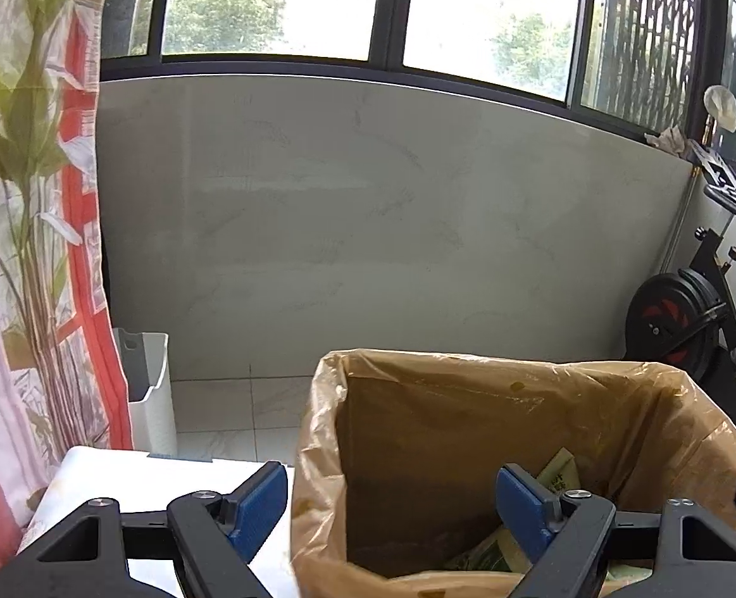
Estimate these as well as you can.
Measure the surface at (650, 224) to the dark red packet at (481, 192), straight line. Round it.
This photo doesn't show any dark red packet.

depth from camera for the surface at (385, 400)
Round it.
Somewhere near 0.3 metres.

is the surface at (436, 15) nearer to camera compared to the tan plastic bag at (525, 413)
no

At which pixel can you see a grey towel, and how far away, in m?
This image doesn't seem to have a grey towel in it.

